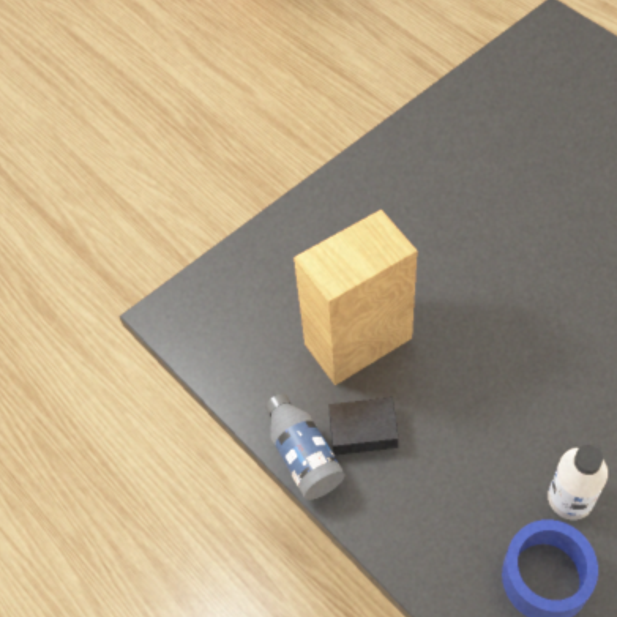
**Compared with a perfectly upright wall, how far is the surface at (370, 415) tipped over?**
90 deg

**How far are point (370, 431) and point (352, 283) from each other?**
20.1 centimeters

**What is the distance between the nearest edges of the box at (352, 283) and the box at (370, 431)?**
3.9 centimeters

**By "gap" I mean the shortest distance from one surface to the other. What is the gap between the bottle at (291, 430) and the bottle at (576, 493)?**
24.2 centimeters

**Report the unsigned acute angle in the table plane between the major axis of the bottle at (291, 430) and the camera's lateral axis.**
62 deg

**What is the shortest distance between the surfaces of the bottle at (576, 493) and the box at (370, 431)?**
18.7 centimeters

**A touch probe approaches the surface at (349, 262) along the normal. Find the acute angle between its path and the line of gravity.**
0 deg

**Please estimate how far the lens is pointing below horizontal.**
58 deg

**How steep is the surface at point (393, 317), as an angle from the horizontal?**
90 deg

